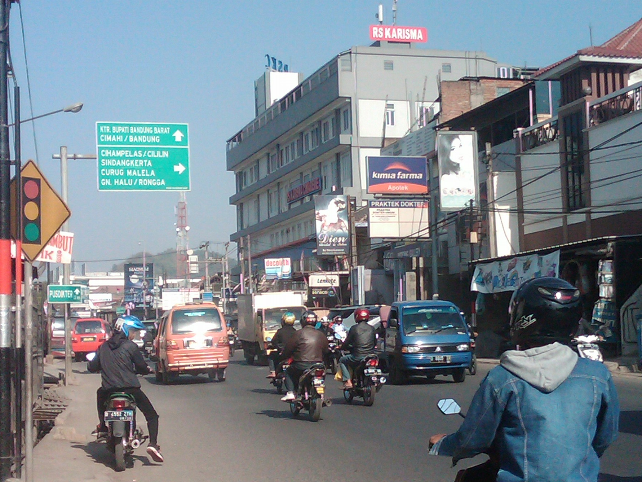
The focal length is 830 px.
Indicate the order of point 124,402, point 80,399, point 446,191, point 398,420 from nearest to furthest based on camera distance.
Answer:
1. point 124,402
2. point 398,420
3. point 80,399
4. point 446,191

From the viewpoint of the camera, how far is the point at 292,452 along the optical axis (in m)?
10.6

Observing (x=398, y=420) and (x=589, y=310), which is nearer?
(x=398, y=420)

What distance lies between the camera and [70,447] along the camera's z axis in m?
11.0

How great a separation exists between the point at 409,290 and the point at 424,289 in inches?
63.8

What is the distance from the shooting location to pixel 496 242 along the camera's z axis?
34.9 metres

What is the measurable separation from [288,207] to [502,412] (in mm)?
70256

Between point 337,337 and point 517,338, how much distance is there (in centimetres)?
2063

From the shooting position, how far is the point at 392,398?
53.8 ft

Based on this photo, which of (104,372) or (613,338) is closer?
(104,372)

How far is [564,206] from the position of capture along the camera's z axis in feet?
101

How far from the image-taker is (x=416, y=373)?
19.6 metres

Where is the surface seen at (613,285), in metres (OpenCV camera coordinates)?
(8.21, 1.24, 23.34)

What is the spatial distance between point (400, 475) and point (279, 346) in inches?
344

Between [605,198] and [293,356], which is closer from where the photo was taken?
[293,356]

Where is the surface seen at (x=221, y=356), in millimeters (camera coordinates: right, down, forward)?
(-2737, 3167, 22571)

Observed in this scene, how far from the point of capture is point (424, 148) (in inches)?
1772

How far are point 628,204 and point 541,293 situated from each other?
24.9 metres

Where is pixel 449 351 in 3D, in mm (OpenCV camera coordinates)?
(2987, 2565, 19289)

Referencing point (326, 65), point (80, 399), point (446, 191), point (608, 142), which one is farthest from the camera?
point (326, 65)

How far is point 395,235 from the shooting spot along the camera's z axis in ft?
135

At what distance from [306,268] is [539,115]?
33.9 metres

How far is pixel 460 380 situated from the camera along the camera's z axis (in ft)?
64.1
